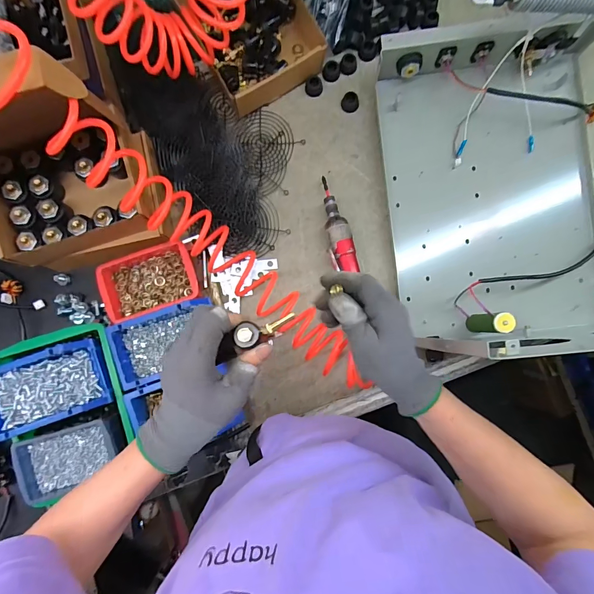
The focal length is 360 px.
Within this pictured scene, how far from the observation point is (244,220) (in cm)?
60.8

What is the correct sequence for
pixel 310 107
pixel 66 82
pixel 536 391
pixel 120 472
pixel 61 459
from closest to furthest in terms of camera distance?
pixel 120 472
pixel 66 82
pixel 61 459
pixel 310 107
pixel 536 391

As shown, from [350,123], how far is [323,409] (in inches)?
19.45

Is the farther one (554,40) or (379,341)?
(554,40)

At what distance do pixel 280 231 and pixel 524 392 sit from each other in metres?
0.970

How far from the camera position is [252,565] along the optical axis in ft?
0.698

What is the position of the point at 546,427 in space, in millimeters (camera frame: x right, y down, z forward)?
(754, 398, 1039)

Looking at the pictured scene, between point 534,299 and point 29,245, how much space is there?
2.571ft

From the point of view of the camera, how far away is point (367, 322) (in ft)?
1.070

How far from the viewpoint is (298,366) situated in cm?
59.5

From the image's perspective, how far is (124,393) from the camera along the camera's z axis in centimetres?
52.8

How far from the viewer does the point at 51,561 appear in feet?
0.746

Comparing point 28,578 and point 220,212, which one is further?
point 220,212

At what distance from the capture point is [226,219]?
0.604 meters

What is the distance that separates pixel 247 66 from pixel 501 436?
660mm

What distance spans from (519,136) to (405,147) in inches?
7.15

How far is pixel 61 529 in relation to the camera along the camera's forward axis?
0.885 feet

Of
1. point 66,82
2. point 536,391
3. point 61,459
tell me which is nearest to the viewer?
point 66,82

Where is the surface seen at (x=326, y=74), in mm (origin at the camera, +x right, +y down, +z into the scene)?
(51, -379, 646)

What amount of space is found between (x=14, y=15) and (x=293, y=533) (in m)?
0.759

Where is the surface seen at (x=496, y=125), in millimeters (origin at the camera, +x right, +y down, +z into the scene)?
(326, -276, 603)

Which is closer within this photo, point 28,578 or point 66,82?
point 28,578

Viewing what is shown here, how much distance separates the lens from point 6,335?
24.08 inches
